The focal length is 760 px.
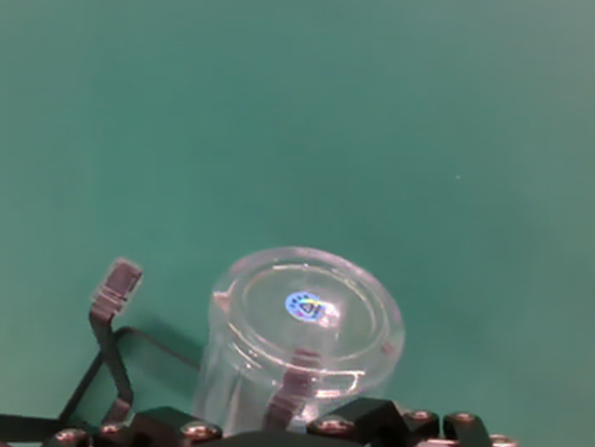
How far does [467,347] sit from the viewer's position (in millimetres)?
422

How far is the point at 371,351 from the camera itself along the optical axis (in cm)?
26.5

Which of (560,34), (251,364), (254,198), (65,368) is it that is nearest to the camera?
(251,364)

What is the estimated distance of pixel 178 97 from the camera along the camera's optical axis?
0.45m

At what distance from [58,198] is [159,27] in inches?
4.76

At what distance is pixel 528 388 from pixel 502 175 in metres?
0.12

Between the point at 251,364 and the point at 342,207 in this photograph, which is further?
the point at 342,207

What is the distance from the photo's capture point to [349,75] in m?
0.46

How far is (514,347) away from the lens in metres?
0.42

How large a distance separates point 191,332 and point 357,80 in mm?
178

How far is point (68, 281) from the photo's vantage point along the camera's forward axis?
1.382ft

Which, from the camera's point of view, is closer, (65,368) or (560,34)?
(65,368)

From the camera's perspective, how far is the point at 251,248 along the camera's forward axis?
43.1 cm

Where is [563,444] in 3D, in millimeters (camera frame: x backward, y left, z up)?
(-412, -141, -117)

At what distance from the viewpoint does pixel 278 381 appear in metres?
0.26

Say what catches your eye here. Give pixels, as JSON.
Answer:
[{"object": "clear glass cup", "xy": [305, 320]}]

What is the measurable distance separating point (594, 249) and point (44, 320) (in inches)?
12.18

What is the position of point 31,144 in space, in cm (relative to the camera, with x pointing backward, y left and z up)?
(-43.9, 15.5, 4.6)
